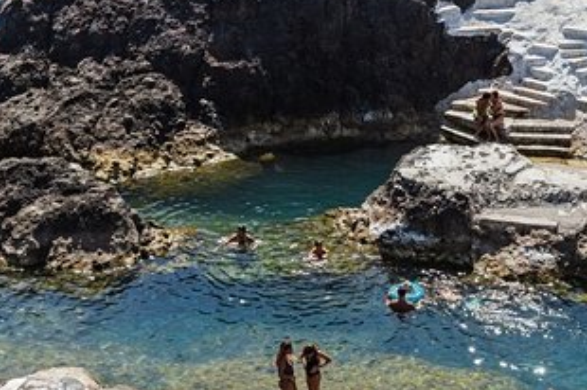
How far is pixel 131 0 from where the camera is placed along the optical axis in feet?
158

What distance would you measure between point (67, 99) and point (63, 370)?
54.8 ft

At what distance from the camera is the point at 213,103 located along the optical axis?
46398mm

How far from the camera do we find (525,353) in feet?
107

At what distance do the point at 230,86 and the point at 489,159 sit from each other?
10.6 meters

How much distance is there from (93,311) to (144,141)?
1072cm

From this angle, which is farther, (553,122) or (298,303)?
(553,122)

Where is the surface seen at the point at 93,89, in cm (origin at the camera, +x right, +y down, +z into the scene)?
(-671, -352, 4608)

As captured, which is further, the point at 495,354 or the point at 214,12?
the point at 214,12

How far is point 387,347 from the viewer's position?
108ft

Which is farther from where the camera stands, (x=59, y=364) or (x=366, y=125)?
(x=366, y=125)

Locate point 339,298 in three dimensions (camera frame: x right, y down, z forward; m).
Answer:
(1.21, 2.69, 35.73)

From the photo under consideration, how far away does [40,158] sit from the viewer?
41.3 m

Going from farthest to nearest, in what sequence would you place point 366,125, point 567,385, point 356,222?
point 366,125 > point 356,222 > point 567,385

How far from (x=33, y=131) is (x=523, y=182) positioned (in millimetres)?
15409

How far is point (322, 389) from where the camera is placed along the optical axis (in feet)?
102

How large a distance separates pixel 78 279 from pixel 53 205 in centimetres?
262

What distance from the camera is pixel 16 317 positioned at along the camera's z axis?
35320 millimetres

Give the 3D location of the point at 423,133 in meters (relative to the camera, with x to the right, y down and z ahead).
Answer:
(4.35, -2.06, 46.52)

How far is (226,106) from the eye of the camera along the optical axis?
4650cm

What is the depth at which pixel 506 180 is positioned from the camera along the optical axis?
38.7 meters

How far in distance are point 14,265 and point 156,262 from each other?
4048 mm

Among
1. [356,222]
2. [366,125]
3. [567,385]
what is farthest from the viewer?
[366,125]
